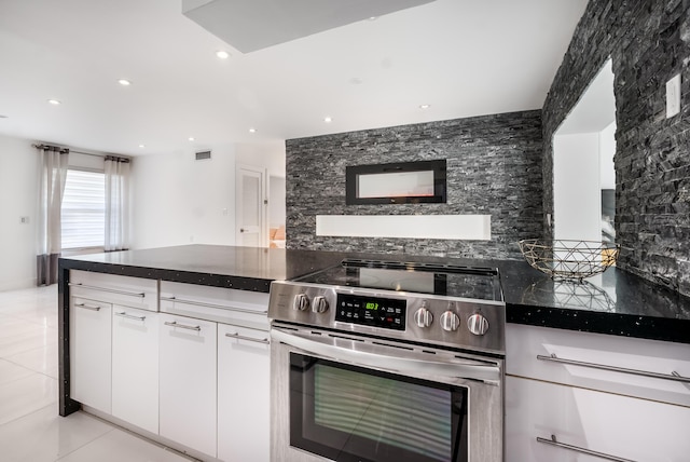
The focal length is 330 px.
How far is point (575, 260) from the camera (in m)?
1.165
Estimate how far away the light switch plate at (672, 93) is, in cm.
104.0
